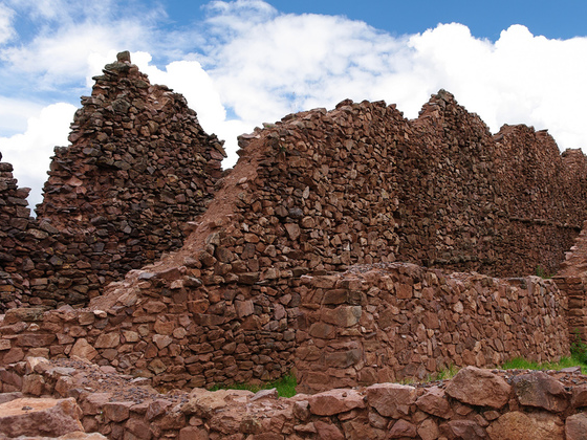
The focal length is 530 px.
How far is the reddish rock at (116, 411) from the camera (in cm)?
503.9
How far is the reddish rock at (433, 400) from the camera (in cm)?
402.3
